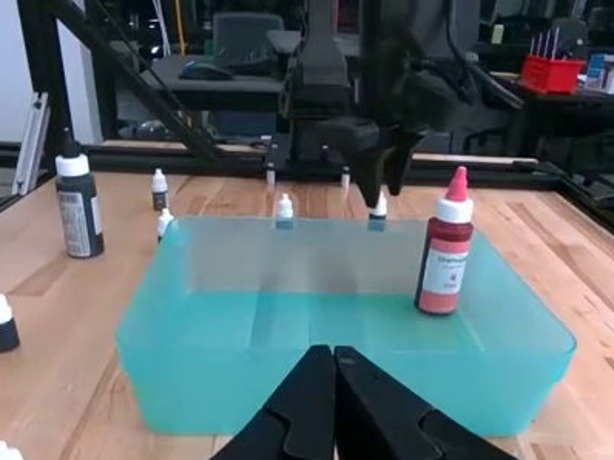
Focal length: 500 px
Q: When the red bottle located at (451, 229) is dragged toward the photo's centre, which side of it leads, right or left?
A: Left
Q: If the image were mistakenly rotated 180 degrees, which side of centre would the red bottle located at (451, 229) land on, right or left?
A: Left
